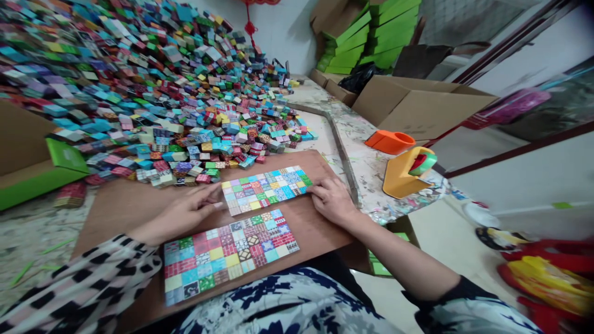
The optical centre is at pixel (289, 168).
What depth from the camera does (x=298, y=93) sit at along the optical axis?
30.78 inches

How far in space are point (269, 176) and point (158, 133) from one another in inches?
10.31

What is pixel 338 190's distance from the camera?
29.5cm

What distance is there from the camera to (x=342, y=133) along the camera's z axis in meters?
0.591

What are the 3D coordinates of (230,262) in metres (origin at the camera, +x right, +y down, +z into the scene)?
(-0.095, 0.201, 0.239)

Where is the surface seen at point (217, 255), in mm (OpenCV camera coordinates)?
(-117, 189, 242)

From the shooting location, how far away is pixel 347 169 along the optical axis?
1.390 feet

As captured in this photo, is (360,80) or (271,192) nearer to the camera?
(271,192)

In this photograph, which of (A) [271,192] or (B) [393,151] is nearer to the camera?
(A) [271,192]

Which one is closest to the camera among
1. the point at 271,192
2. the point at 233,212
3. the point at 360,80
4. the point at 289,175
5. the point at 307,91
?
the point at 233,212

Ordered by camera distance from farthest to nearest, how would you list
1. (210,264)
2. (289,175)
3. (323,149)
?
(323,149)
(289,175)
(210,264)

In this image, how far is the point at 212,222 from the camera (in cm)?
27.3

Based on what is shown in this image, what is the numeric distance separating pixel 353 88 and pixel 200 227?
100.3cm

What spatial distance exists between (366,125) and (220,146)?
0.642 meters

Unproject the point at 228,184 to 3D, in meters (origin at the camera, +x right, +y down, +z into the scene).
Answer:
(-0.135, 0.046, 0.332)

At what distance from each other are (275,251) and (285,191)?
149mm

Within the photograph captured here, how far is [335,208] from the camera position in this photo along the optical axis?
10.84 inches

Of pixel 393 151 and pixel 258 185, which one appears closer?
pixel 258 185

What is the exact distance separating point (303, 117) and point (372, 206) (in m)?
0.522

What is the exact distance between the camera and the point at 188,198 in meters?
0.253

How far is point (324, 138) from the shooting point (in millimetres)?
544

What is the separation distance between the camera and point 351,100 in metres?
0.797

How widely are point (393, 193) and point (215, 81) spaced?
31.13 inches
